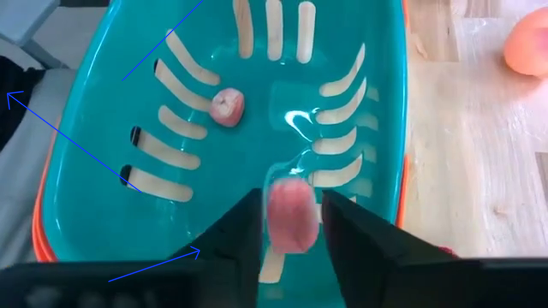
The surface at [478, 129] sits 21.7 centimeters from the camera.
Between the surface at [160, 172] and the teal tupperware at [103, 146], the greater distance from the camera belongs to the surface at [160, 172].
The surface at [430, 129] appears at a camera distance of 22.0 centimeters.
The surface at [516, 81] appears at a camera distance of 22.7 centimeters.
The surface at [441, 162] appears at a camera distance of 21.1 centimeters.
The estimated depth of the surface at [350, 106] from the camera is 20.9 centimeters.
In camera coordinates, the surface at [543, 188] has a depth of 19.9 centimeters.
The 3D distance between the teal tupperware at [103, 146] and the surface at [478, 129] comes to 26.5 centimeters.
